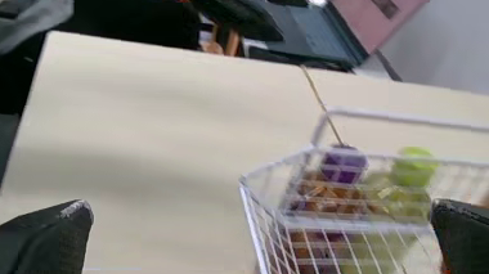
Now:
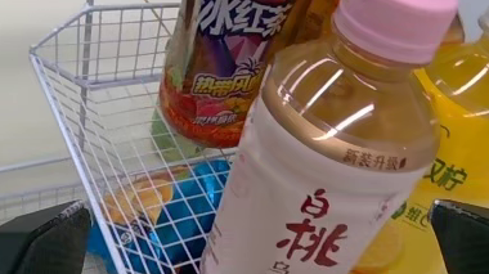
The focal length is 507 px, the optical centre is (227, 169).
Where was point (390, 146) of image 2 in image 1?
out of view
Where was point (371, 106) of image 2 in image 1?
out of view
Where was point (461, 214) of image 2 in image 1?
on the gripper
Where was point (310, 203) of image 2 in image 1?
out of view
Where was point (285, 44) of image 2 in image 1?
out of view
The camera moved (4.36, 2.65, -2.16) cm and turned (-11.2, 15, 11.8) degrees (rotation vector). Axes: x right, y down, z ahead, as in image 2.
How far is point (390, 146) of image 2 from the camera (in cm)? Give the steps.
In image 1: out of view, so can't triangulate
Depth by eye ≈ 14.7 cm
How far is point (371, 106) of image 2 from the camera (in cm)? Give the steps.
In image 1: out of view, so can't triangulate
Depth by eye ≈ 14.8 cm
